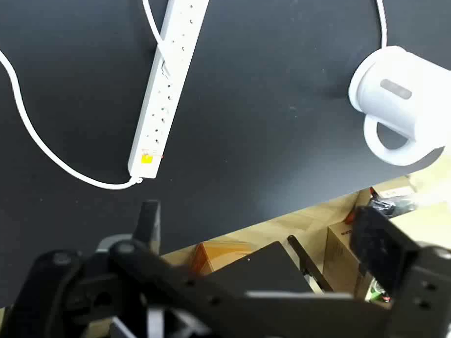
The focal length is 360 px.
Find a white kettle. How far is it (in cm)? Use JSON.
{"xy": [408, 101], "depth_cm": 65.3}
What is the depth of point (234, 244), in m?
2.097
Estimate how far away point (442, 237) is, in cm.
201.9
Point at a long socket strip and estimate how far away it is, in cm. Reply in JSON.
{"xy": [159, 114], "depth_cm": 62.3}
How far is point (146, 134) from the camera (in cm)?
63.4
